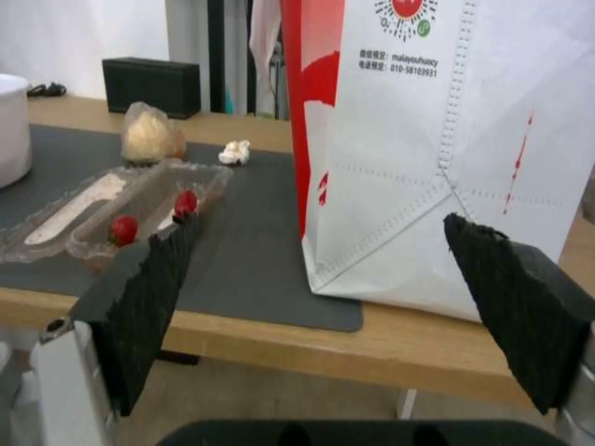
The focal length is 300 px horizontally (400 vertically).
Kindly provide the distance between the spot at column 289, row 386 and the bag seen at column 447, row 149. The Euclidean distance from the spot at column 289, row 386 to the bag seen at column 447, row 149 measures 106.3 cm.
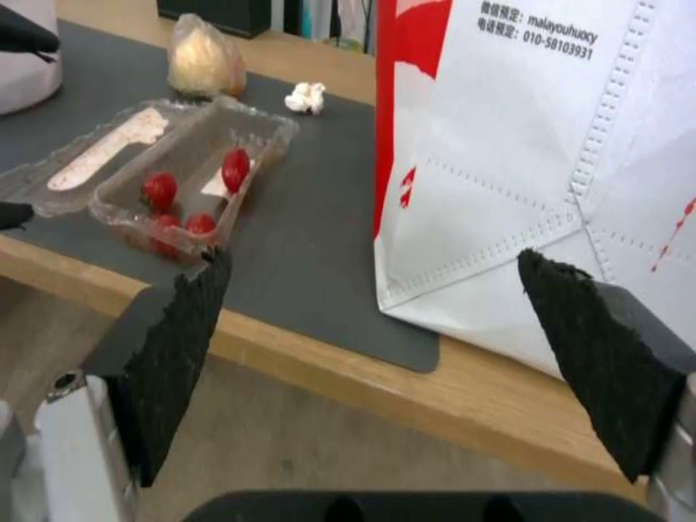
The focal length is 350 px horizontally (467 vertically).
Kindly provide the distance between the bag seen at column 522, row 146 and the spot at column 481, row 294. The Euclidean distance from the bag seen at column 522, row 146 to the spot at column 481, row 294 measures 7.8 cm.
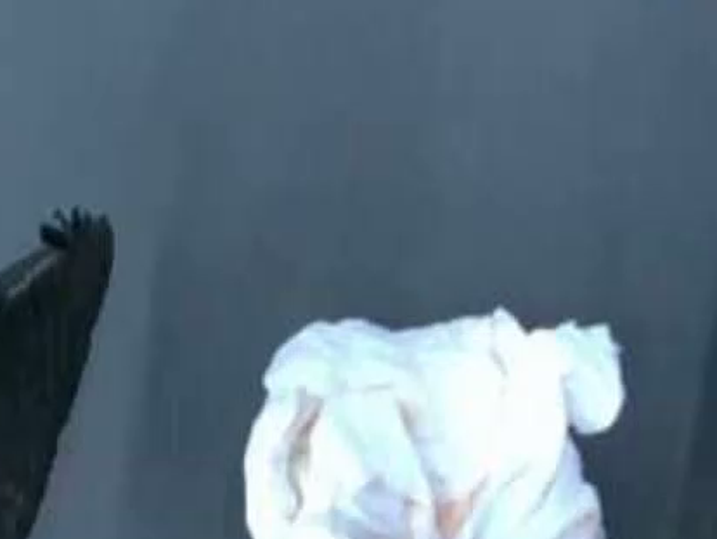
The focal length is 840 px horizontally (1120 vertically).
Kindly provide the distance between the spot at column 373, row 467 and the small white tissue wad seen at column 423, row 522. The Euclidean distance from the spot at column 373, row 467 to the small white tissue wad seen at column 423, row 522 measures 0.8 cm.
